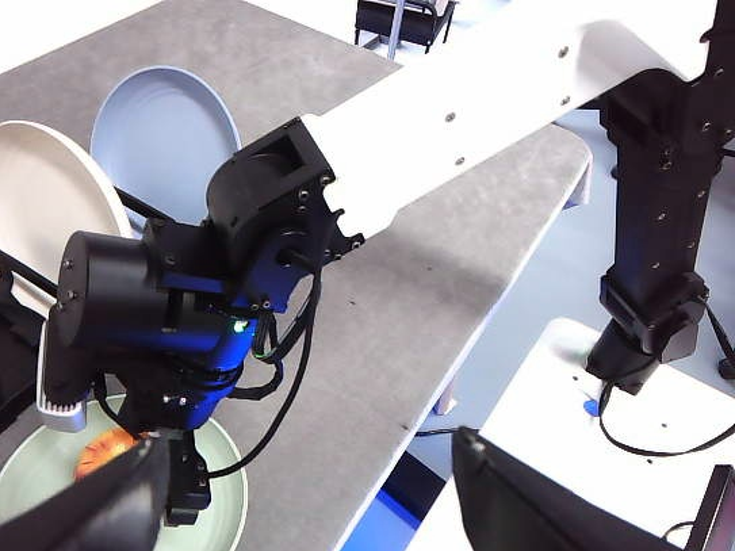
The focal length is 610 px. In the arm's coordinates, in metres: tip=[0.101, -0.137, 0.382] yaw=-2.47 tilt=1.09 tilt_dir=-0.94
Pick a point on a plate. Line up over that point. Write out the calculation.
Plate: at (214, 542)
Spot straight below the gripper: below the picture
Gap right in the picture ≈ -0.050 m
Gap up in the picture ≈ 0.128 m
Picture right, in the arm's axes = (cos(yaw), sin(yaw)) = (cos(-2.47), sin(-2.47)) = (-0.783, -0.622)
Picture up, in the arm's axes = (-sin(yaw), cos(yaw)) = (0.622, -0.783)
Move = gap right · picture right + gap up · picture up = -0.050 · (-0.783, -0.622) + 0.128 · (0.622, -0.783) = (0.119, -0.069) m
Target = tip + move = (0.101, -0.137) + (0.119, -0.069) = (0.220, -0.206) m
Distance to move = √(0.119² + (-0.069)²) = 0.138 m
Lined up already (within 0.02 m)? 0.138 ≥ 0.02, so no
